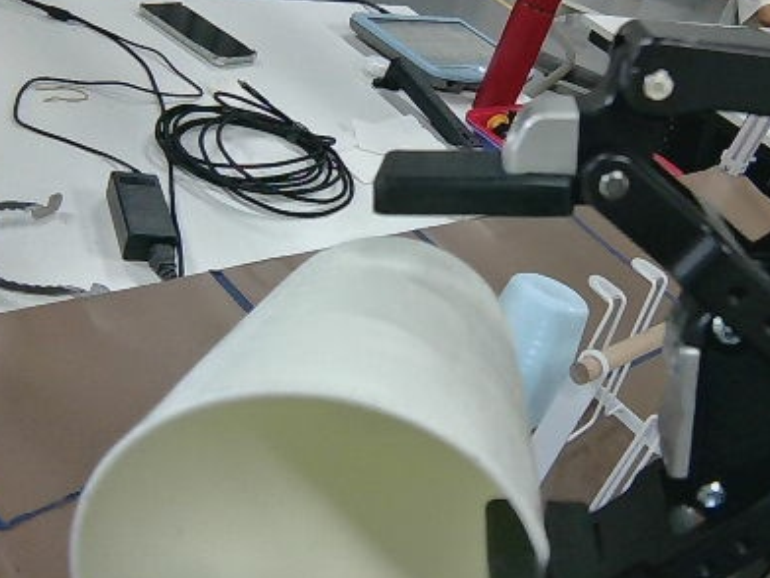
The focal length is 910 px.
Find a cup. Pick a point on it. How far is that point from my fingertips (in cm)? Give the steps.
Where the fingertips would meet: pixel (550, 556), depth ≈ 16.0 cm
Cup: pixel (299, 496), depth ≈ 19.2 cm
Forward = object depth − fingertip depth = 19.2 − 16.0 = 3.2 cm
Right of the fingertips ≈ -5.1 cm
Down from the fingertips ≈ -0.1 cm
Straight-line distance = √(forward² + right² + down²) = √(3.2² + (-5.1)² + (-0.1)²) = 6.0 cm
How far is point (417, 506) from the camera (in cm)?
18.8
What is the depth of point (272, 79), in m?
1.253
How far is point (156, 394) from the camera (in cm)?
61.1
